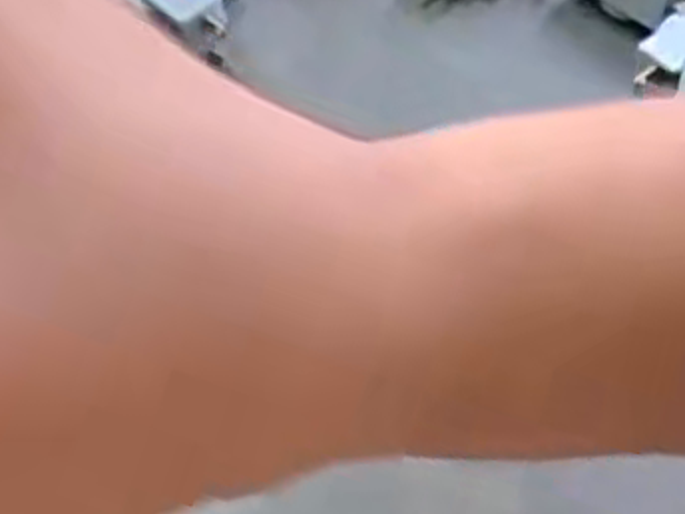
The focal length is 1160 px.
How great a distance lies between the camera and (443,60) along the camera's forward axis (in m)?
0.44

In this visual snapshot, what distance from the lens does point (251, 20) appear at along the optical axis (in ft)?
1.49

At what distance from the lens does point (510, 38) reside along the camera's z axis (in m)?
0.45

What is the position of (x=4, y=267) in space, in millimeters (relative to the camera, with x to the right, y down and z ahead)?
(-24, 1, 89)

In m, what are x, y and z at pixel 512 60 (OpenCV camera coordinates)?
(0.064, -0.073, 0.440)

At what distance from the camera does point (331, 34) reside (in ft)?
1.47

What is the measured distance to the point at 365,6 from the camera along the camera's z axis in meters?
0.46

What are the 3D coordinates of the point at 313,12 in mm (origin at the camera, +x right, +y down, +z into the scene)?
(-10, -91, 457)

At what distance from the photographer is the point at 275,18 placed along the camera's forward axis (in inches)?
17.90

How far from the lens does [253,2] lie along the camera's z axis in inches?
18.12

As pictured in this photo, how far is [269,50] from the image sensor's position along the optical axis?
445 millimetres

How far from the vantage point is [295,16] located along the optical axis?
455 millimetres
